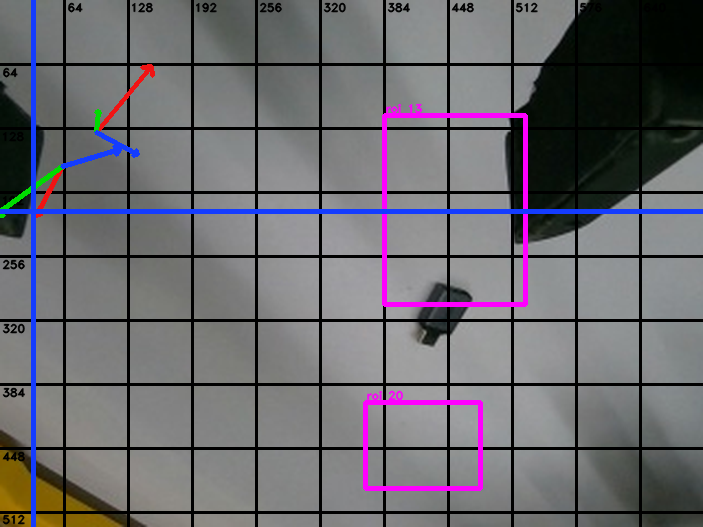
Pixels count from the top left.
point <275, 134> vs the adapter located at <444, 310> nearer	point <275, 134>
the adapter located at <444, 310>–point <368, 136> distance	3 inches
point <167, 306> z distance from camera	7 inches
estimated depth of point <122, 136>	6 inches
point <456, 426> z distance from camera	9 inches
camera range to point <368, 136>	6 inches
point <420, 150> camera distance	6 inches
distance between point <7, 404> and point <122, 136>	5 inches
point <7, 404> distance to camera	7 inches
